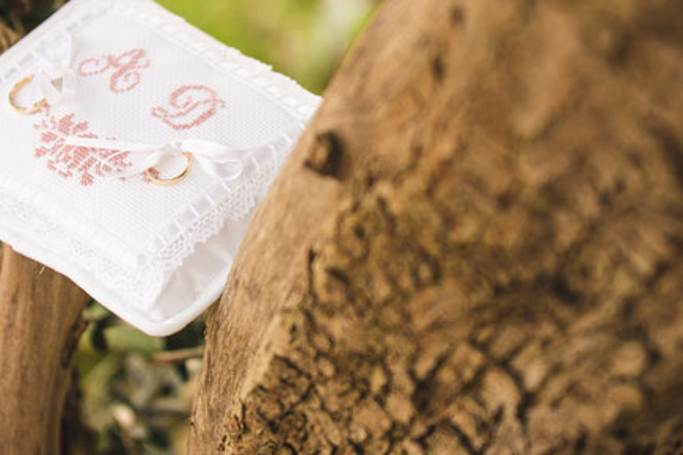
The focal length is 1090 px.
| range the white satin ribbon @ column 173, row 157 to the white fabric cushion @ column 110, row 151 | 3 cm |
